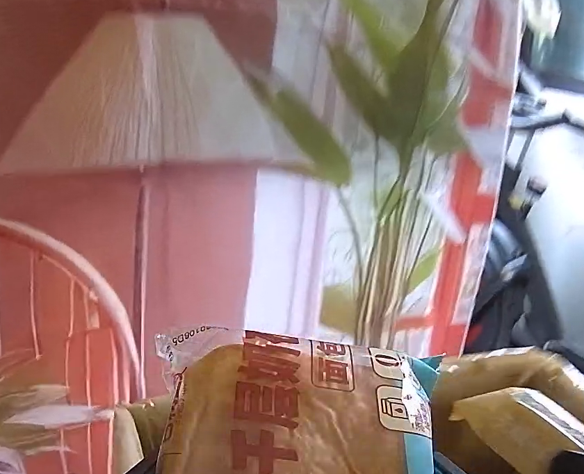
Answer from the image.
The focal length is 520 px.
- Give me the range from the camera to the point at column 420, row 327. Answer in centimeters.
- Roughly 65.4 cm
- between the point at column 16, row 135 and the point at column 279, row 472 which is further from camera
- The point at column 16, row 135
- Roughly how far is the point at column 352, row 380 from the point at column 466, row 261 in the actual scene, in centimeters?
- Roughly 59.9 cm
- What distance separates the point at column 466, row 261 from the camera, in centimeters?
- Roughly 68.7 cm
